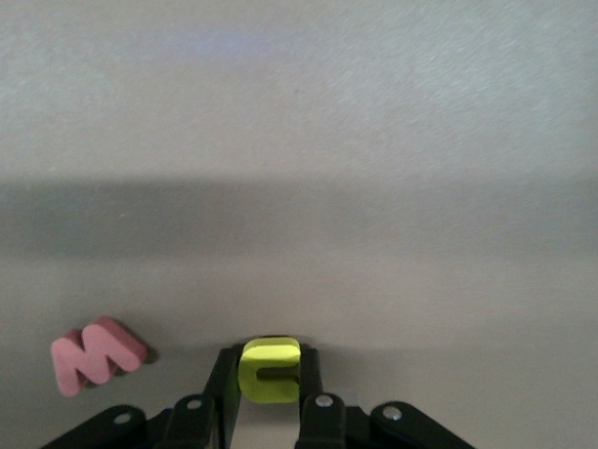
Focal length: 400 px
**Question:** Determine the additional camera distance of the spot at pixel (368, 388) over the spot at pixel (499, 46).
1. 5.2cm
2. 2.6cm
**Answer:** 2. 2.6cm

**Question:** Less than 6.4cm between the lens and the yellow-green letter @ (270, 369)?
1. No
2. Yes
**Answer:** 1. No

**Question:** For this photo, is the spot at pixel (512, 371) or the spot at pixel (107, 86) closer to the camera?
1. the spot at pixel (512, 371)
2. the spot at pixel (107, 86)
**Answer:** 2. the spot at pixel (107, 86)

